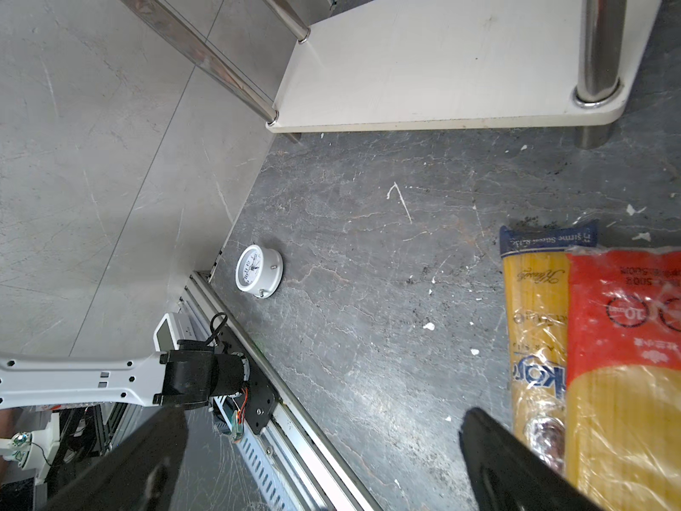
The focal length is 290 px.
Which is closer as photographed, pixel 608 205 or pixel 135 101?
pixel 608 205

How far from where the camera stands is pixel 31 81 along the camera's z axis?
41.5cm

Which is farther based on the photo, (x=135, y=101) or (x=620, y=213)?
(x=135, y=101)

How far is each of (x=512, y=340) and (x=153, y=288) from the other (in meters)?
0.720

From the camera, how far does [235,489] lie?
0.447m

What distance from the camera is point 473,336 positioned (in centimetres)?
31.6

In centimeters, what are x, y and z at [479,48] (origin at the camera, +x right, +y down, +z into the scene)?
(15.0, -21.2, 32.3)

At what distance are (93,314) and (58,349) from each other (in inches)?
3.60

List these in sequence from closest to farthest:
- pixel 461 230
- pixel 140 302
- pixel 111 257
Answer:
pixel 461 230 → pixel 111 257 → pixel 140 302

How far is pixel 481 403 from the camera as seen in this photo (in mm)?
297

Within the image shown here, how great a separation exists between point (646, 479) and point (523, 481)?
20.8 centimetres

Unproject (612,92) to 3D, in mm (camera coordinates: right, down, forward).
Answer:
(215, -122, 243)

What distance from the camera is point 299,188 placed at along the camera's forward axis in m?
0.543

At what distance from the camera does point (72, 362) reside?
12.39 inches

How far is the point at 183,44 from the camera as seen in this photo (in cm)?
39.3

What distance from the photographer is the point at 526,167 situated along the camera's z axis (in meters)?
0.328

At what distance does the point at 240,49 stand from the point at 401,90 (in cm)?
43.0

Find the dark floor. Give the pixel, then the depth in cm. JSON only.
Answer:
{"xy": [434, 366], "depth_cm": 33.0}
